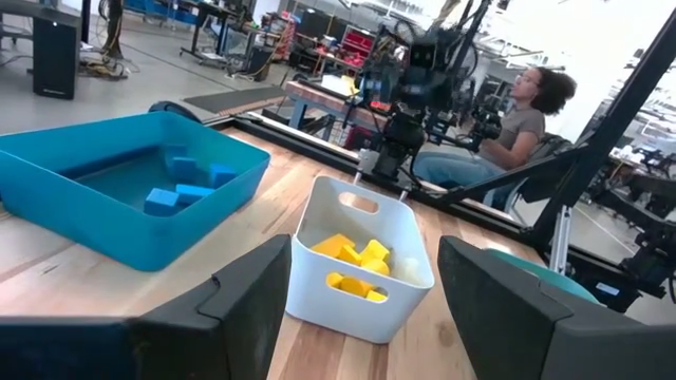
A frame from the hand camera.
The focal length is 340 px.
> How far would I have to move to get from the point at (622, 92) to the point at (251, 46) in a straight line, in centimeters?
433 cm
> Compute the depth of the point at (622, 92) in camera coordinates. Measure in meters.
It's about 0.63 m away.
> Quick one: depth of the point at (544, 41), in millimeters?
Looks like 3395 mm.
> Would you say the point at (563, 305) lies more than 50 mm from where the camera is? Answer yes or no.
Yes
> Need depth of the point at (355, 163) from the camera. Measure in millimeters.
It's roughly 814 mm from the lens.
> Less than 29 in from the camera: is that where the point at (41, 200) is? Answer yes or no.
Yes
